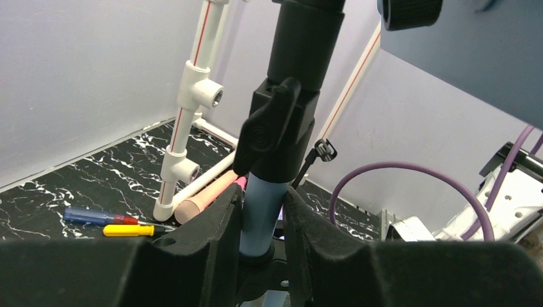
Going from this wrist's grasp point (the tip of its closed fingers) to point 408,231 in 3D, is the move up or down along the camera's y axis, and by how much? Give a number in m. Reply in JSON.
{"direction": "down", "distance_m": 0.043}

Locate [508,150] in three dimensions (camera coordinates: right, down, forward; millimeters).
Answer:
(314, -7, 355)

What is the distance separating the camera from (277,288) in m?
0.159

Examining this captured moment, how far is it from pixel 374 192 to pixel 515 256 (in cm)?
91.3

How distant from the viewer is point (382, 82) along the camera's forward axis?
0.738 meters

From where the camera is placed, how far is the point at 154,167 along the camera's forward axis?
0.665 m

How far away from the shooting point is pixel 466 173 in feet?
2.477

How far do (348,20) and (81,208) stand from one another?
726mm

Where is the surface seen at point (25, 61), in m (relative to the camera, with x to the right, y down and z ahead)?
(-0.387, -0.153, 0.440)

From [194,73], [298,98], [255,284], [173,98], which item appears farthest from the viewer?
[173,98]

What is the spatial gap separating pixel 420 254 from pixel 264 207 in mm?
100

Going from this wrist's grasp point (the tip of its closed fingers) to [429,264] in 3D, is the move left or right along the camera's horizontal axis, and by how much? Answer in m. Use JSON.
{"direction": "right", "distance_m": 0.022}

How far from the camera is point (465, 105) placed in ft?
2.265

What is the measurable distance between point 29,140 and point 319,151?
1.910 feet

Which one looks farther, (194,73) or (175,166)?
(175,166)

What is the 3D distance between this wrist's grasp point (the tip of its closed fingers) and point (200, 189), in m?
0.532

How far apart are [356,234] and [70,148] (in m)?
0.723

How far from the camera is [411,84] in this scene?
714 millimetres

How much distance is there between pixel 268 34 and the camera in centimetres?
79.6

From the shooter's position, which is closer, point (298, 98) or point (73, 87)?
point (298, 98)

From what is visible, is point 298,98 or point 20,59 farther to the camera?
point 20,59

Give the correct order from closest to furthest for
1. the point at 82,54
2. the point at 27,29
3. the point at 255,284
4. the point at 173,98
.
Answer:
the point at 255,284 < the point at 27,29 < the point at 82,54 < the point at 173,98

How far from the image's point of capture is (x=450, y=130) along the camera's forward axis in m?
0.725

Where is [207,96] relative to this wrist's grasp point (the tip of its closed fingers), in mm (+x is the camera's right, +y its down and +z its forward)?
(-78, -100, 232)

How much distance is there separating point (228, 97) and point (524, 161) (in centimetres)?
76.1

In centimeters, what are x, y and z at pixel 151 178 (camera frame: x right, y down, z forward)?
(-26.3, 5.2, 63.2)

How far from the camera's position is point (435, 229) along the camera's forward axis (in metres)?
0.859
